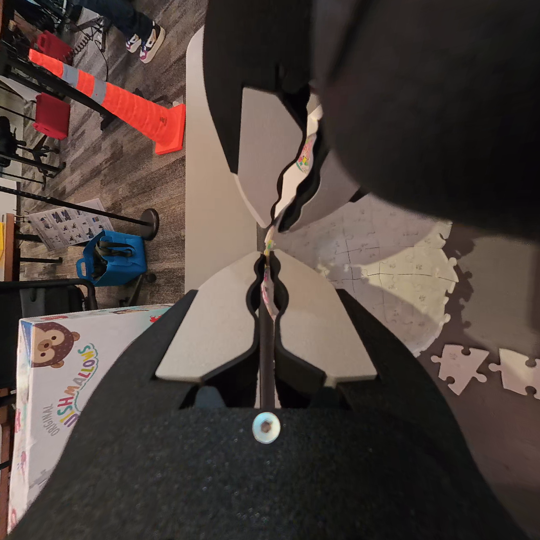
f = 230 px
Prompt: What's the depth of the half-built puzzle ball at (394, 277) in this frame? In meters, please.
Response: About 0.182 m.

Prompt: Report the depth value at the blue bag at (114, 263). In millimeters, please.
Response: About 1544 mm.

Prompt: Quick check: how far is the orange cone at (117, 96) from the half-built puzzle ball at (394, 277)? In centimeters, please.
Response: About 175.2 cm.

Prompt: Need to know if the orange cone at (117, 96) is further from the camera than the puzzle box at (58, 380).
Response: Yes.

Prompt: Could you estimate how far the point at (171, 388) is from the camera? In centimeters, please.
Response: About 6.0 cm.

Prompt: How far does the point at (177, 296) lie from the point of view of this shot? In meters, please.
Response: About 1.523 m.

